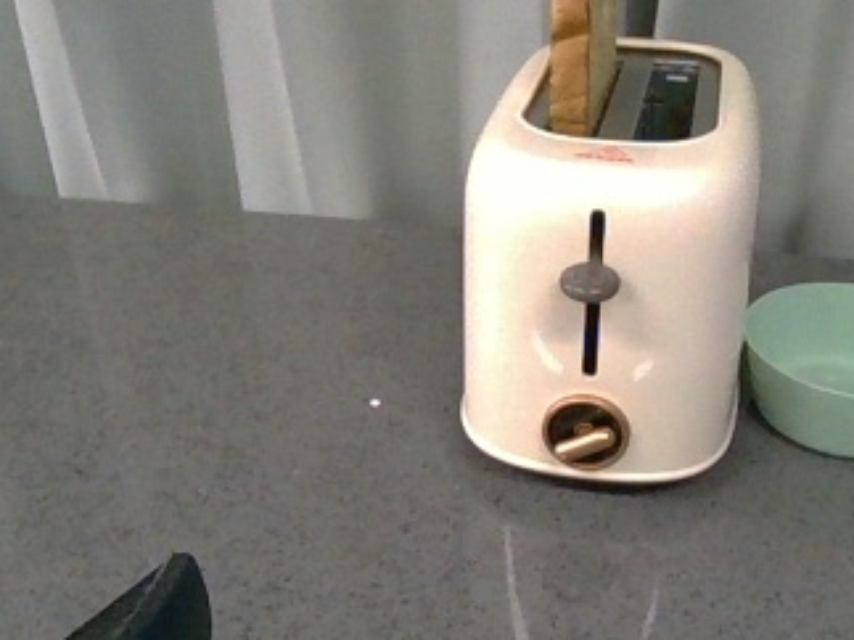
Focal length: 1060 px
object width the cream toaster: 123mm
the cream toaster depth (from camera): 427mm
